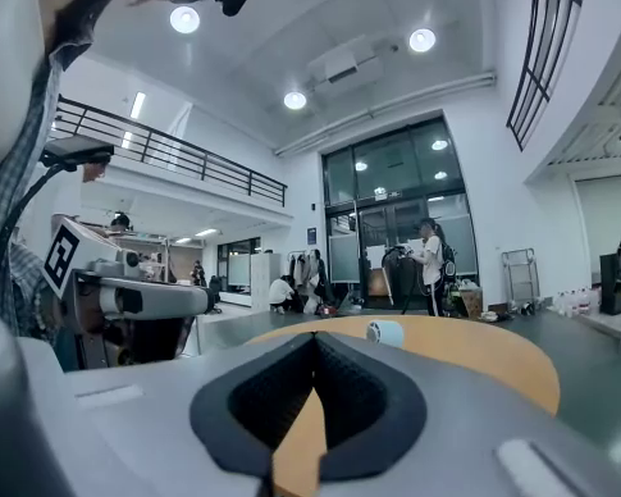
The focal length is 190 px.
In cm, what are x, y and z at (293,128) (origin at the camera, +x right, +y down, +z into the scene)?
(-34.8, -232.6, 336.3)

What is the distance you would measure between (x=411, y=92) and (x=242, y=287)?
4.890 meters

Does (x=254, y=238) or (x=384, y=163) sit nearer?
(x=384, y=163)

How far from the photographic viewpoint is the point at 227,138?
2.617m

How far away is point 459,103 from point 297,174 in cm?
291.9

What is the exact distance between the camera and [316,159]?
126.65 inches

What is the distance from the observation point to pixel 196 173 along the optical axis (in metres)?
2.242

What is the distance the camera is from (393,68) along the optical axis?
2.190 metres

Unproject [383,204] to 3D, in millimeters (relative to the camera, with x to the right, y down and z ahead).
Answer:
(1129, -684, 2802)

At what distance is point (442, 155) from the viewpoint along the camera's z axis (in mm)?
2298

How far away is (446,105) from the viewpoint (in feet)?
6.608

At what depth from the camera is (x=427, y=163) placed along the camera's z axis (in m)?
2.441

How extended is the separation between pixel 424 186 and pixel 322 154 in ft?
6.135

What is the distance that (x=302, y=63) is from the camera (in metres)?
2.021

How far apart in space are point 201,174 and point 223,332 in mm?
2031

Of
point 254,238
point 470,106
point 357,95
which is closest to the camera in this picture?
point 470,106

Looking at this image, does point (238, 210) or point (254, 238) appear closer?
point (238, 210)

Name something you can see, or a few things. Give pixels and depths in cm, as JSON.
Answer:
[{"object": "fan", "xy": [384, 331], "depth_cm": 21.8}]
